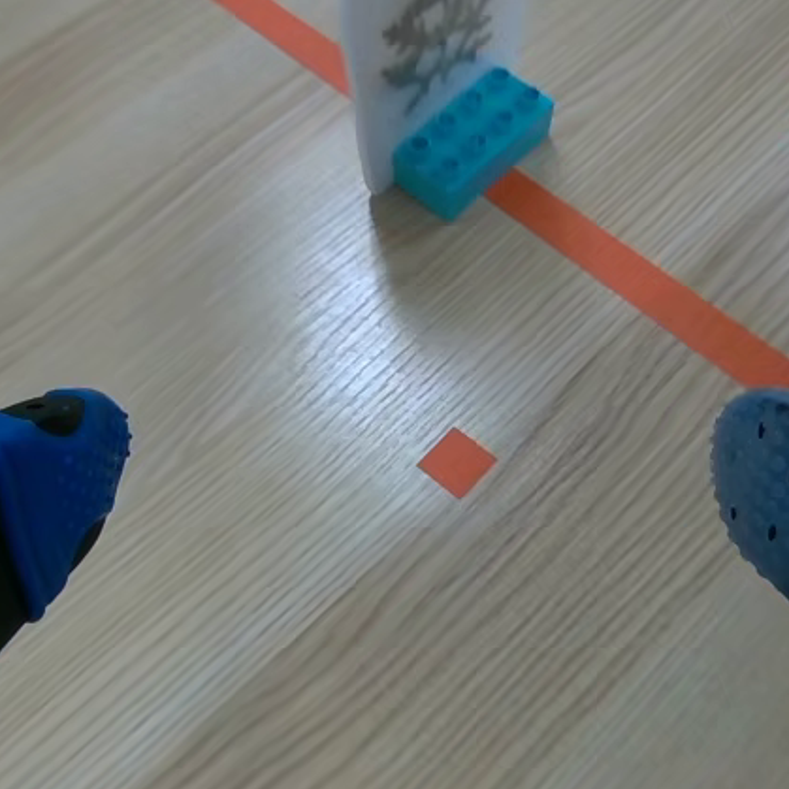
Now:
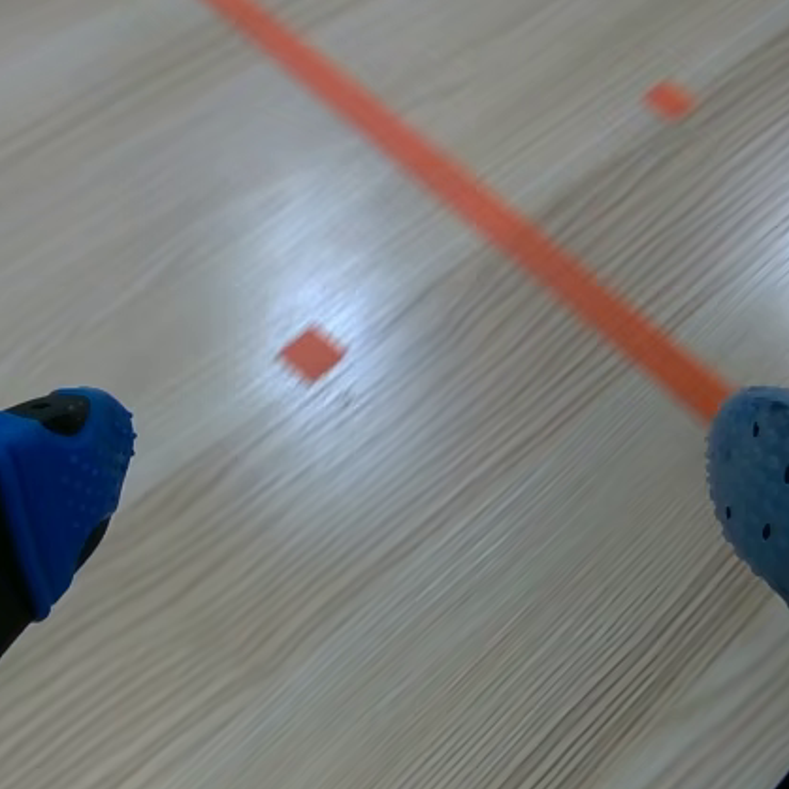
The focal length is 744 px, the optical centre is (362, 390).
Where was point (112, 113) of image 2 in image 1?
[197, 191]
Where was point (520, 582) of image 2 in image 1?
[737, 728]
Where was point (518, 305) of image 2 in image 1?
[686, 386]
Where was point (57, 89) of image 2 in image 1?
[134, 168]
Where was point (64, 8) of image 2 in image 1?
[131, 73]
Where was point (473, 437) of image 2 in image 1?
[656, 551]
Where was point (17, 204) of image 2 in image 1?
[109, 305]
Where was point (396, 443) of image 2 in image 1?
[568, 564]
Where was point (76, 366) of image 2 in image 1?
[197, 492]
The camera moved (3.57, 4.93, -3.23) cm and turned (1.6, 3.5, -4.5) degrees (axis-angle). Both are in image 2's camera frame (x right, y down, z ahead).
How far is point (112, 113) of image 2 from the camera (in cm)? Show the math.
Match in image 1: (197, 191)
Lens distortion: small
With the camera's turn undone = (197, 191) rotated by (-1.6, -3.5, 4.5) degrees = (166, 196)
Parallax in y = 196 - 113 = 83 px
Pixels from centre = 196 - 390 = -194 px
Depth = (focal length * move down - pixels from centre * move ahead) / parallax = (744 * 4.93 - (-194) * (-3.23)) / 83 = (3667.92 - 626.62) / 83 = 3041.3 / 83 = 36.6 cm
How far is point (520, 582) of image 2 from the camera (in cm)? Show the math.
Match in image 1: (737, 728)
Lens distortion: small
With the camera's turn undone = (737, 728) rotated by (-1.6, -3.5, 4.5) degrees = (659, 770)
Parallax in y = 770 - 582 = 188 px
Pixels from centre = 770 - 390 = 380 px
Depth = (focal length * move down - pixels from centre * move ahead) / parallax = (744 * 4.93 - 380 * (-3.23)) / 188 = (3667.92 - (-1227.4)) / 188 = 4895.32 / 188 = 26.0 cm
